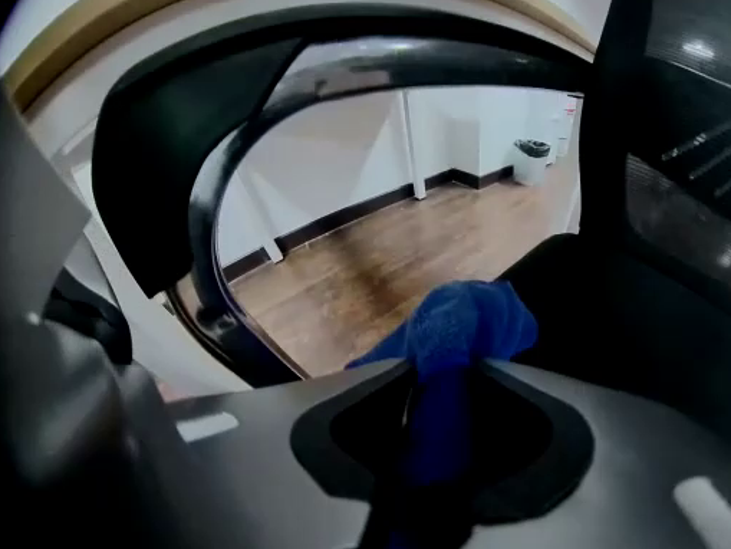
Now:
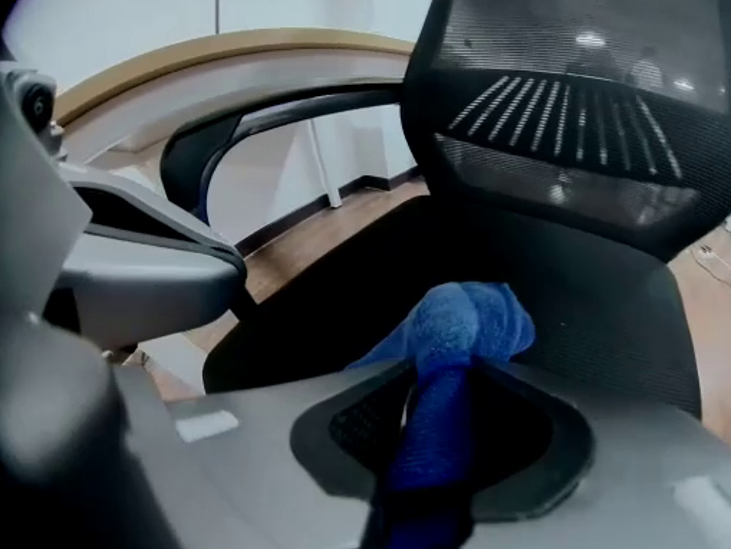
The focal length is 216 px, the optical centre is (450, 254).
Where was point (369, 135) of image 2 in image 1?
[464, 126]
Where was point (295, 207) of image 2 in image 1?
[378, 192]
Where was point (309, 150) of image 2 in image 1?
[399, 129]
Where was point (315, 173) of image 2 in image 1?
[403, 157]
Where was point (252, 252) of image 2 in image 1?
[327, 231]
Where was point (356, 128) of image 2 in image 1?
[450, 116]
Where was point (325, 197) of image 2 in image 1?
[410, 186]
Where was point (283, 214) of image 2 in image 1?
[366, 198]
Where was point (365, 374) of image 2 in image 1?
on the gripper
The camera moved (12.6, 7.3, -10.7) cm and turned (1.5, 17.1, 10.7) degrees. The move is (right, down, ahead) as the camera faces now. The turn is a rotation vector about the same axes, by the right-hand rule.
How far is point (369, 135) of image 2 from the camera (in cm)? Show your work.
Match in image 1: (464, 126)
Lens distortion: too large to triangulate
Depth ≈ 133.5 cm
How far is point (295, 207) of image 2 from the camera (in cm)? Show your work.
Match in image 1: (378, 192)
Lens distortion: too large to triangulate
Depth ≈ 117.4 cm
